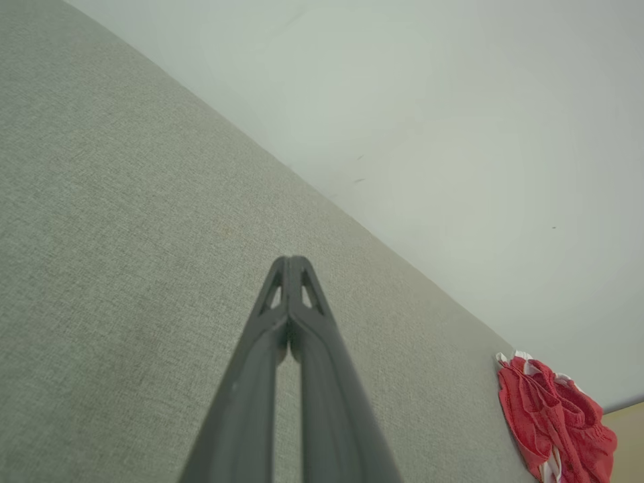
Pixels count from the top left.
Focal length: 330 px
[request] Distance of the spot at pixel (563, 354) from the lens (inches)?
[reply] 38.2
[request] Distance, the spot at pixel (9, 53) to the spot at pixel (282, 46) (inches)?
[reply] 13.9
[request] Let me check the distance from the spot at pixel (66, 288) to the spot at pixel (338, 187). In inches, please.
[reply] 20.4
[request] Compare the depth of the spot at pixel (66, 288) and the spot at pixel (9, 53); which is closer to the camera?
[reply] spot at pixel (66, 288)
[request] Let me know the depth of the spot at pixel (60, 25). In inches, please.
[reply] 10.3
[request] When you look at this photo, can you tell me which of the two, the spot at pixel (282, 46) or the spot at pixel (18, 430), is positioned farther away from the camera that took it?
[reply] spot at pixel (282, 46)
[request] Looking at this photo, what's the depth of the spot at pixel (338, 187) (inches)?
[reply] 24.5
